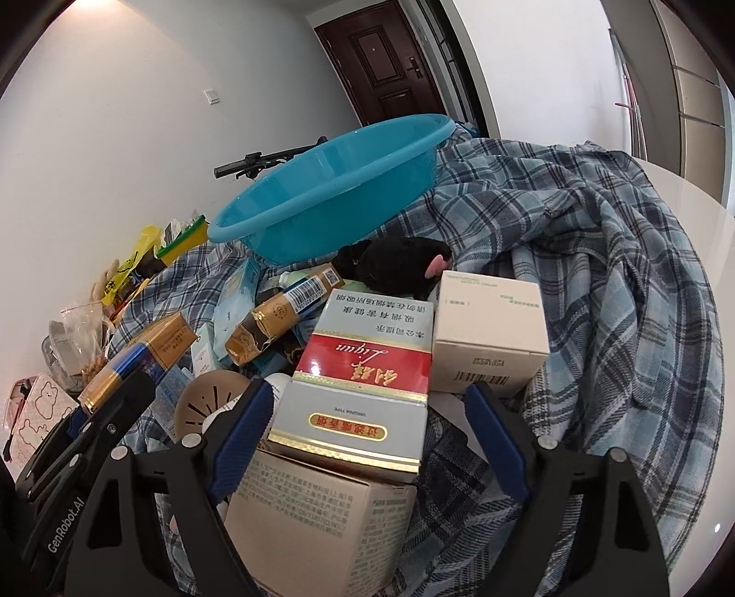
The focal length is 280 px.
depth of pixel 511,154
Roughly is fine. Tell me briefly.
From the viewpoint of this photo, pixel 511,154 is 13 inches away.
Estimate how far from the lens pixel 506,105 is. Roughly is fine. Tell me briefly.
Pixel 506,105 is at a depth of 41 inches.
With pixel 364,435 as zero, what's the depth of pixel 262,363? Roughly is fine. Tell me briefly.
With pixel 364,435 set to zero depth, pixel 262,363 sits at 4 inches.
